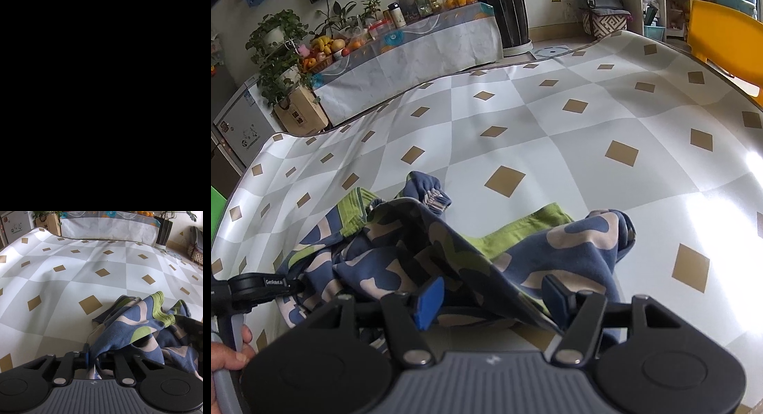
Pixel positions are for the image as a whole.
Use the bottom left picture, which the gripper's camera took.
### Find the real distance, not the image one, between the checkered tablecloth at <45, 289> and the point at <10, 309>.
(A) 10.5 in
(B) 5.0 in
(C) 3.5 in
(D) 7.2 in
B

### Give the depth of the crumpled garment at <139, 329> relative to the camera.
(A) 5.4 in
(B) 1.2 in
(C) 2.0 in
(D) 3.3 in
A

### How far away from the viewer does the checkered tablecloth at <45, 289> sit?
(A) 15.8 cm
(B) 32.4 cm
B

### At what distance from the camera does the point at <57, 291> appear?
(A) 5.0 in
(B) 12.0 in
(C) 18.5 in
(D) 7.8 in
B

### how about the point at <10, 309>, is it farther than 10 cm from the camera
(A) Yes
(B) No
A

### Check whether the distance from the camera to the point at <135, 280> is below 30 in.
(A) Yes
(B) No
A

